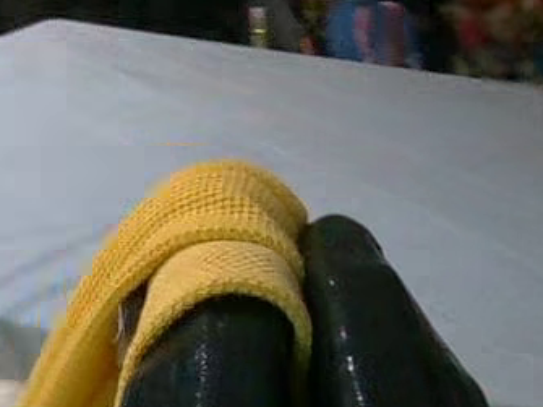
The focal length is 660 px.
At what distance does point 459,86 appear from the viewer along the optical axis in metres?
0.919

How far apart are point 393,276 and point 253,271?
0.056ft

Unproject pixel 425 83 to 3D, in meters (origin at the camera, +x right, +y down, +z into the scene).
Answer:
(0.207, -0.162, 0.914)

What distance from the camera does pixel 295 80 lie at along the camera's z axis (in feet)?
2.833

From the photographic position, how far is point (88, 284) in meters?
0.086

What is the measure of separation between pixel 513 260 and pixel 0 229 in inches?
11.87

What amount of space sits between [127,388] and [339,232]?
0.035m

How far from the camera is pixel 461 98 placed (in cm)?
89.4

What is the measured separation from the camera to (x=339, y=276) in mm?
73

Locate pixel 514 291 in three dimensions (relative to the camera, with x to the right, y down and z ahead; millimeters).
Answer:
(133, 48, 373)

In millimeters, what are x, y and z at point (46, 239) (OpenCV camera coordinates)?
(-124, 20, 355)

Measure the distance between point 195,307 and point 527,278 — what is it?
0.362m

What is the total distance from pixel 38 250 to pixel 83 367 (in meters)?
0.280

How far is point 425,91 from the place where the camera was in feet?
2.943

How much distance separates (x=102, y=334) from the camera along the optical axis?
0.256ft

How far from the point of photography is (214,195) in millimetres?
83

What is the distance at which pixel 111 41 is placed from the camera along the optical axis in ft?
2.875
